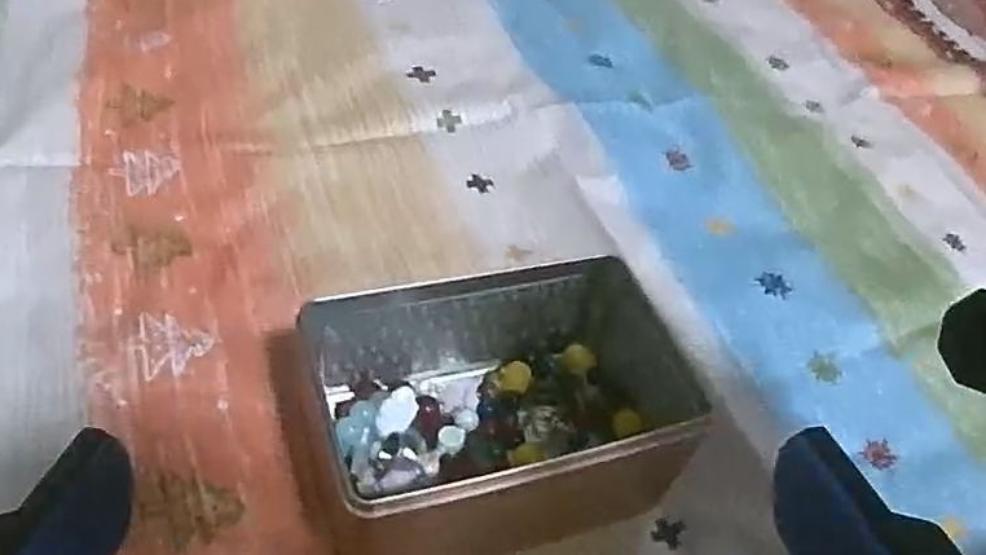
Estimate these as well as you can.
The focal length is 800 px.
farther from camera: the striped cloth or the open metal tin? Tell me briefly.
The farther one is the striped cloth.
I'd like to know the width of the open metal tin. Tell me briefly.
Probably around 4 inches.
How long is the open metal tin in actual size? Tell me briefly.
That's around 7 inches.
